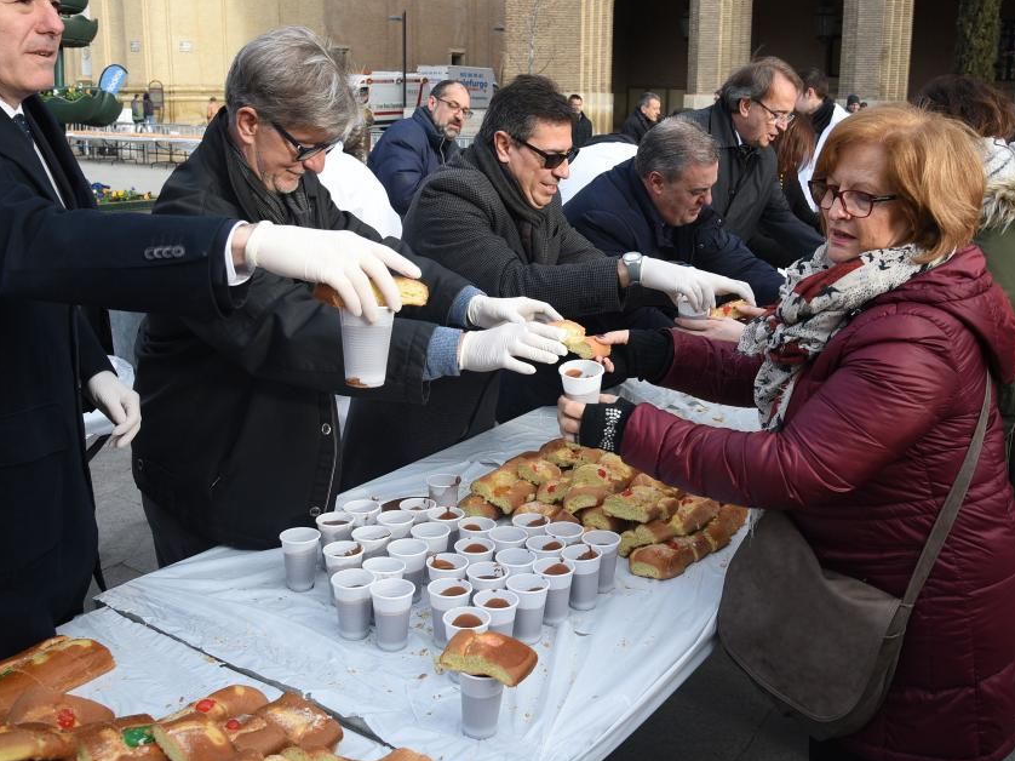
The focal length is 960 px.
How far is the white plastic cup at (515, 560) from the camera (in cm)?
224.9
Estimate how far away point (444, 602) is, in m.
2.05
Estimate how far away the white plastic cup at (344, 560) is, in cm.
219.5
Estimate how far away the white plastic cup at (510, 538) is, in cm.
239.6
